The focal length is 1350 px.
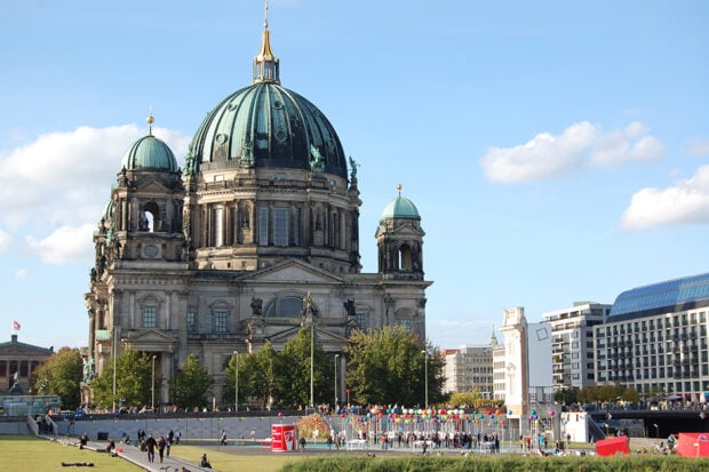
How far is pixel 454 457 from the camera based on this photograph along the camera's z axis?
213 feet

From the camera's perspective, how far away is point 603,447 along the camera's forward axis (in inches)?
2908

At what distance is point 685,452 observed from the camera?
7306cm

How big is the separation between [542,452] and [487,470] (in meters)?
11.5

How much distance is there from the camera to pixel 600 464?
63094 mm

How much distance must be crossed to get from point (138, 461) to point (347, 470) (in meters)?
16.4

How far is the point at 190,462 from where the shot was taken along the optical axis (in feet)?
247

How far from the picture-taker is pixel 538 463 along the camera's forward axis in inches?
2506

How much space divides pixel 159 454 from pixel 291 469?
1639 centimetres

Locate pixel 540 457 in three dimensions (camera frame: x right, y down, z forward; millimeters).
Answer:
(8980, 10721, 65250)

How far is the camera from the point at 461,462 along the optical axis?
63.8 metres

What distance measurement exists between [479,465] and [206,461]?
615 inches

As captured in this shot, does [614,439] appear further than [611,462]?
Yes

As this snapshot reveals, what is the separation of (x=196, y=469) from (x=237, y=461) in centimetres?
996

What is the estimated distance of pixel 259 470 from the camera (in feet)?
227

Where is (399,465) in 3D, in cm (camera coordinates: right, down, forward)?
(212, 1080, 6344)

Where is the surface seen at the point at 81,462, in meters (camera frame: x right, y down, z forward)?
(-14.39, 11.95, 71.25)

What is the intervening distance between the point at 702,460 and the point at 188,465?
26.2 metres

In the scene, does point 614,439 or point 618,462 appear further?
point 614,439

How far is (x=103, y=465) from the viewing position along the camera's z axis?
70.5m
